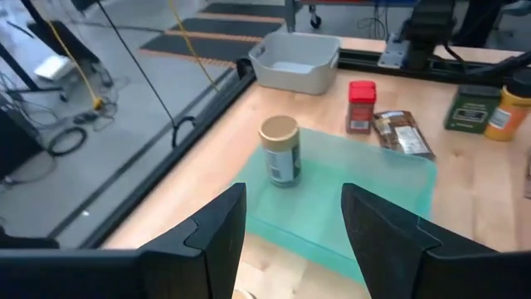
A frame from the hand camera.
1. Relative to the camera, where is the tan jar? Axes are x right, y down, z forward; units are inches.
(0.6, -0.1, 15.2)
